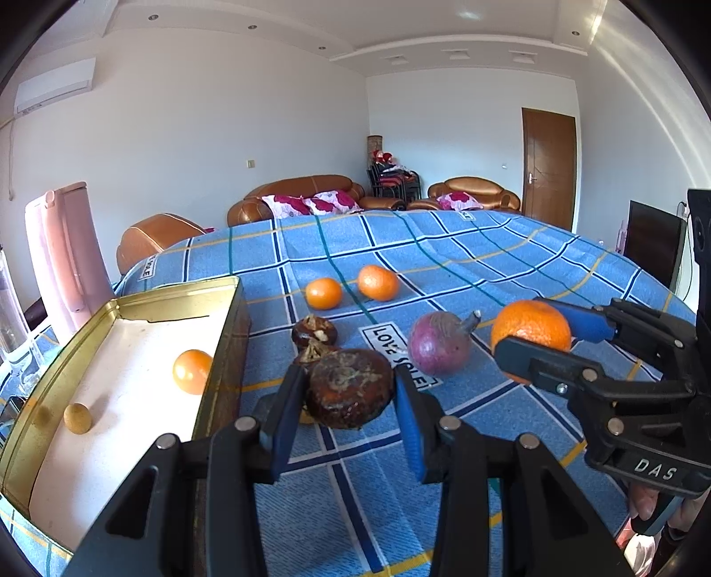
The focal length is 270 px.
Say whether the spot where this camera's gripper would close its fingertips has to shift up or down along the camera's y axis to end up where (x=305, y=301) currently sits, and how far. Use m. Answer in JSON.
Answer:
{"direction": "up", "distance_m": 0.038}

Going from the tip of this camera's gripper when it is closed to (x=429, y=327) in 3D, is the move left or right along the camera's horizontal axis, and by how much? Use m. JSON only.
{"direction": "right", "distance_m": 0.057}

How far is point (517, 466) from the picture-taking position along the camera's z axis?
54mm

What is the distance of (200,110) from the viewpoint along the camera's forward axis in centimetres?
182.8

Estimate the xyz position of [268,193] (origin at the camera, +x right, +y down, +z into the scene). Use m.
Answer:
(-0.828, -1.148, 2.580)

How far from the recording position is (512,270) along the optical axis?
14.70 inches

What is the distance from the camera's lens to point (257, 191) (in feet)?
8.520

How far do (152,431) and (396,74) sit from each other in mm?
5142

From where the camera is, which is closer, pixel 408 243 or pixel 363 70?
pixel 408 243

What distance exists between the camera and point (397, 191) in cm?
371.6

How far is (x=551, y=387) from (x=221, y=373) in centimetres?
17.8

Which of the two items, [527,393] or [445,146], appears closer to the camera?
[527,393]

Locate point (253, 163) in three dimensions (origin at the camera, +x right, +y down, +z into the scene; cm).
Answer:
(-102.9, -152.7, 254.4)

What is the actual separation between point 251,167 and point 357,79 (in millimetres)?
2713

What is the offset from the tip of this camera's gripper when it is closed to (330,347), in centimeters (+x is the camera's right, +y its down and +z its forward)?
(-1.2, -0.1, 7.2)

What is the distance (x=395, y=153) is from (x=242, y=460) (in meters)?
4.769

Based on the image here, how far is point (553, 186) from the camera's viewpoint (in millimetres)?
2912

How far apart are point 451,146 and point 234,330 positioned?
4.418m

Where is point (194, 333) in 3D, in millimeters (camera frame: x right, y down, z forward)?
(-164, 33, 257)

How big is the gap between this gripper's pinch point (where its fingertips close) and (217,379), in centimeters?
8.1

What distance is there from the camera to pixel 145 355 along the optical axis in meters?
0.221

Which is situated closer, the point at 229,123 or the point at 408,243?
the point at 408,243

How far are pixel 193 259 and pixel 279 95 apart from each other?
3.249m

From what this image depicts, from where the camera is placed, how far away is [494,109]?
2.840 meters

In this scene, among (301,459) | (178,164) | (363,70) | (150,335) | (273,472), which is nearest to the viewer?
(273,472)

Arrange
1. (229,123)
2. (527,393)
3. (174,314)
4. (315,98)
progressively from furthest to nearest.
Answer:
1. (315,98)
2. (229,123)
3. (174,314)
4. (527,393)

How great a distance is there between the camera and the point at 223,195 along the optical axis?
2.393 meters
